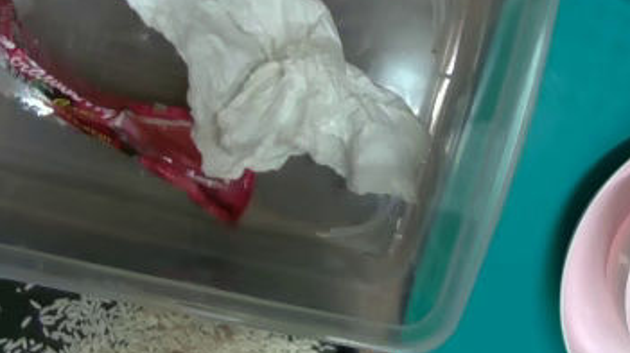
[INFO] camera range to the spot at pixel [537, 344]: 318 millimetres
[INFO] the spot at pixel [9, 176] depth: 315 millimetres
[INFO] the spot at pixel [248, 63] distance to camera: 273 millimetres
[INFO] the spot at pixel [94, 111] depth value: 261 millimetres
